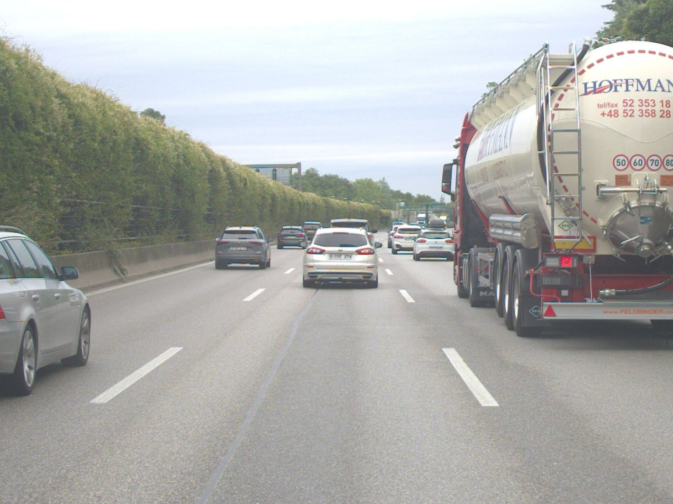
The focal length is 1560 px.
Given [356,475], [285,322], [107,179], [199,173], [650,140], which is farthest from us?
[199,173]

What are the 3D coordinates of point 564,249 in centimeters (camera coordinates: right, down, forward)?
(285, -3, 1946)

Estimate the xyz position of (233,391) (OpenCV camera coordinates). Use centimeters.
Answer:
(-94, 127, 1429)

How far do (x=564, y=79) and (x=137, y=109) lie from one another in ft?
89.2

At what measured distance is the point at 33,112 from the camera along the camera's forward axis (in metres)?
30.3

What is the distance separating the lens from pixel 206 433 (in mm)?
11366

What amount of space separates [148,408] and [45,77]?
20630 millimetres

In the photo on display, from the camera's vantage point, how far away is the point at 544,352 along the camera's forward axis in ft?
61.4

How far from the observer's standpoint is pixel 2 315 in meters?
12.5

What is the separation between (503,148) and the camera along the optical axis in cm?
2514

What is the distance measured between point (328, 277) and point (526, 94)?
13.9m

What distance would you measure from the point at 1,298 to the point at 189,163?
46.3m

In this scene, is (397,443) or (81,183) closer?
(397,443)

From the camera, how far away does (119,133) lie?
4113 centimetres

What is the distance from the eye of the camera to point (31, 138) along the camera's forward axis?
30.5 m

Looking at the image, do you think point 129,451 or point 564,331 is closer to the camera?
point 129,451

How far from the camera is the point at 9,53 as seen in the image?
96.1 feet

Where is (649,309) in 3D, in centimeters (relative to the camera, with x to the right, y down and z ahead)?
(357, 65, 1780)

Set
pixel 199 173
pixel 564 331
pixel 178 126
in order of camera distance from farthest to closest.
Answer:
pixel 199 173 → pixel 178 126 → pixel 564 331

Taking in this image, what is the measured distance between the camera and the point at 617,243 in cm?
1819

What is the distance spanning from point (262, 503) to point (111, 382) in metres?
6.63

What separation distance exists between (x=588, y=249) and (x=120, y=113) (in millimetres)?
25878

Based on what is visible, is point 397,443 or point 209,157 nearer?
point 397,443
